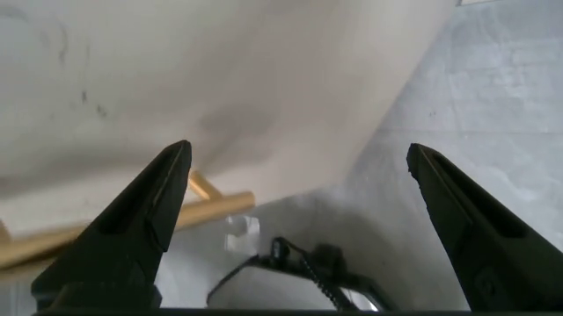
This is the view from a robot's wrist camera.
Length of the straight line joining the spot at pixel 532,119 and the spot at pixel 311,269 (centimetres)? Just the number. 52.9
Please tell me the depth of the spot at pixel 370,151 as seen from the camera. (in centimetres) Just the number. 70.6
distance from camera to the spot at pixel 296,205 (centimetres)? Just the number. 78.6
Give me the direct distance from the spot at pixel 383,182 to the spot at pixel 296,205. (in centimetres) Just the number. 23.7
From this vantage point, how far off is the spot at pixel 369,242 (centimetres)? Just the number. 70.1
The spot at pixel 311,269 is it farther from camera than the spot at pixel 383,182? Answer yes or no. No.
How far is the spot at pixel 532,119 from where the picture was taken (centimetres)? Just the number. 56.8
